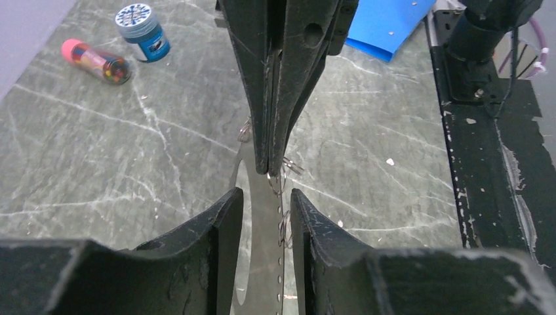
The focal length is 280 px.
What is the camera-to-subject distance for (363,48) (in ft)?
1.510

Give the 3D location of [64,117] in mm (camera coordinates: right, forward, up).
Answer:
(-341, 449, 68)

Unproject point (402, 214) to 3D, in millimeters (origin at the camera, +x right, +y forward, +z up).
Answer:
(148, 332, -65)

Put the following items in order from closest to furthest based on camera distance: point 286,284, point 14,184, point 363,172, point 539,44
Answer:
point 286,284
point 363,172
point 14,184
point 539,44

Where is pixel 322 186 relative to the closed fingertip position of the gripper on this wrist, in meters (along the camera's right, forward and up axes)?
(0.063, 0.207, -0.017)

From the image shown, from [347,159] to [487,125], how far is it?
0.196 m

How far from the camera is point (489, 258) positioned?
33mm

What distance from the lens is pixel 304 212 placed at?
0.351 feet

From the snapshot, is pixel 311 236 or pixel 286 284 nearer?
pixel 311 236

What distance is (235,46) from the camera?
12.0cm

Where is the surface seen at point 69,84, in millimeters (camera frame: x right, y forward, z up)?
(-360, 484, 130)

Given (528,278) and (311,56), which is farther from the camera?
(311,56)

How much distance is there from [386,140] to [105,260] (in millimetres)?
386

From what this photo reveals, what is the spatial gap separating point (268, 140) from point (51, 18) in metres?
0.665

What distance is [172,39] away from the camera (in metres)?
0.518

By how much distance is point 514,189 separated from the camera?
0.329 metres

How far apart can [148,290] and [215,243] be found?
0.126ft

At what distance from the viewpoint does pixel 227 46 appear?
49.6 cm

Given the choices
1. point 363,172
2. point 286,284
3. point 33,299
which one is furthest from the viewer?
point 363,172

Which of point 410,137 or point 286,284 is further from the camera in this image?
point 410,137

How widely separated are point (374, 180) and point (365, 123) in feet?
0.286

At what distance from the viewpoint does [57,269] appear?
0.106 feet

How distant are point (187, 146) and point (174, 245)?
1.132ft

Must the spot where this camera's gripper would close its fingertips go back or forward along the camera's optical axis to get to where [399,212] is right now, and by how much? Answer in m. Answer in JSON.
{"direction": "forward", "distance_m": 0.183}

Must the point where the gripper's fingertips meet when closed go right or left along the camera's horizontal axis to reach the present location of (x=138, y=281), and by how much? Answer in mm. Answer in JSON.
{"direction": "left", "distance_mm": 16}

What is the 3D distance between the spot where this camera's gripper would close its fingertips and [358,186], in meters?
0.230

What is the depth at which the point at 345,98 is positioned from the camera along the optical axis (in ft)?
1.378
